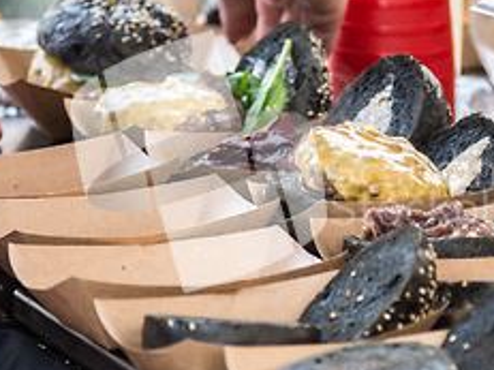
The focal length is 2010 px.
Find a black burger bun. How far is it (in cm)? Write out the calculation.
Location: (107, 28)
Endpoints: (39, 33), (184, 26)
Size in pixels = √((184 − 39)² + (33 − 26)²) = 145 px
True size ≈ 10.2 cm
Depth = focal length × true size / size in pixels = 2010 × 10.2 / 145 = 141.4 cm
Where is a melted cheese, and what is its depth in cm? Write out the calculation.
Location: (366, 165)
Endpoints: (298, 150), (445, 182)
Size in pixels = √((445 − 298)² + (182 − 150)²) = 150 px
True size ≈ 8.7 cm
Depth = focal length × true size / size in pixels = 2010 × 8.7 / 150 = 116.6 cm
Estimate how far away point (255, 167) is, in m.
1.183
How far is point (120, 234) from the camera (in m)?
1.133
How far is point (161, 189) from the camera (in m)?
1.160
